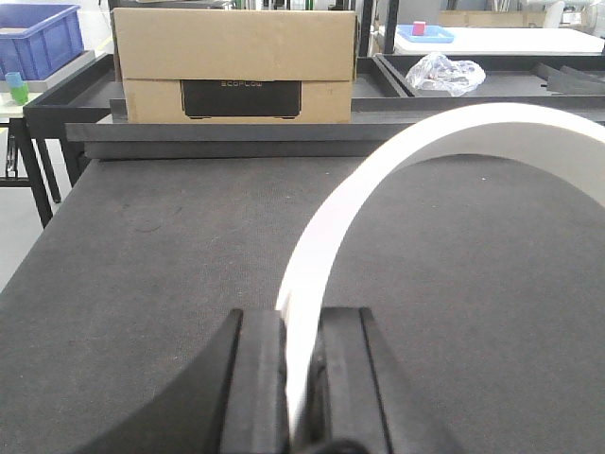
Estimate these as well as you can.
Input: Pixel (200,227) further away than pixel (210,36)? Answer yes or no.
Output: No
Input: Which sits in front relative to the camera, the cardboard box at (233,43) or pixel (237,424)?
Output: Pixel (237,424)
Input: Which is closer to the camera if you compare pixel (189,287) and pixel (236,383)?
Output: Pixel (236,383)
Input: Is pixel (138,278) in excess of 30 centimeters from the lens? Answer yes or no.
Output: Yes
